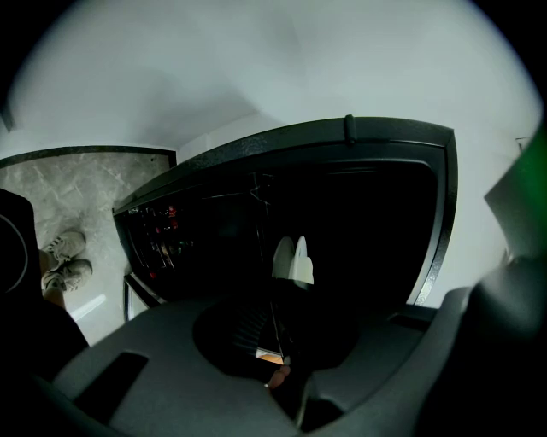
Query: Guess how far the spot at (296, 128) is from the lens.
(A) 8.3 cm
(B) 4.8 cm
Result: A
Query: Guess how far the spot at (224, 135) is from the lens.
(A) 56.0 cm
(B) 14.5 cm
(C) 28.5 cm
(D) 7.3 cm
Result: A
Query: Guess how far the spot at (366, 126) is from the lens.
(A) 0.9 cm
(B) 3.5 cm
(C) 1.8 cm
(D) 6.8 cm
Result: D
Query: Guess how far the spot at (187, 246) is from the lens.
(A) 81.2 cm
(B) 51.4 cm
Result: B
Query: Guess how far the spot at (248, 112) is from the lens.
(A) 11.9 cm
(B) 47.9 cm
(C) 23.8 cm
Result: B
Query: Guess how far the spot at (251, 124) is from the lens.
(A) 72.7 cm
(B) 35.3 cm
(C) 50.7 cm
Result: C
